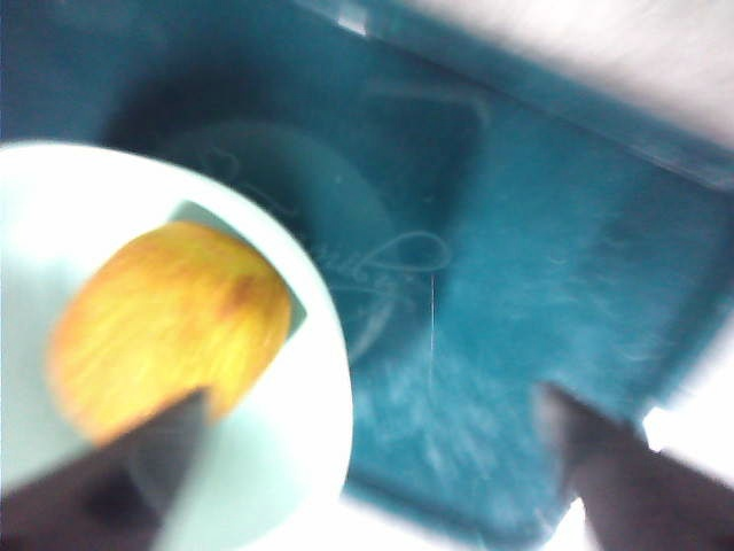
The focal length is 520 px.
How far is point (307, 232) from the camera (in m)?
0.16
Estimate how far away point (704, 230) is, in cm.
14.9
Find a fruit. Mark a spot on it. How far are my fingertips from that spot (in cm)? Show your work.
Where the fingertips would meet: pixel (380, 398), depth ~ 12.3 cm
Fruit: pixel (185, 312), depth ~ 12.2 cm
Forward = object depth - fingertip depth = 12.2 - 12.3 = -0.1 cm
Right of the fingertips ~ -4.6 cm
Down from the fingertips ~ -2.1 cm
Total distance = sqrt(forward**2 + right**2 + down**2) = sqrt((-0.1)**2 + (-4.6)**2 + (-2.1)**2) = 5.1 cm
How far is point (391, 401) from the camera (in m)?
0.18
